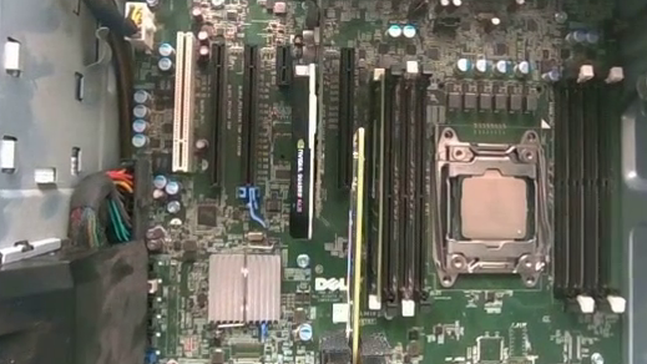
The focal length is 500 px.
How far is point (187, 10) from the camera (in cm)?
31.7
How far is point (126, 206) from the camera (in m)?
0.287
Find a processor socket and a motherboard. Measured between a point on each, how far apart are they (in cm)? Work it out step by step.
Processor socket: at (495, 208), depth: about 31.8 cm
Motherboard: at (236, 347), depth: about 31.1 cm
Gap across the image: about 18.7 cm
Depth gap = 31.8 - 31.1 = 0.7 cm
Distance = sqrt(gap across the image^2 + depth gap^2) = sqrt(18.7^2 + 0.7^2) = 18.7 cm
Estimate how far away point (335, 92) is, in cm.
32.1
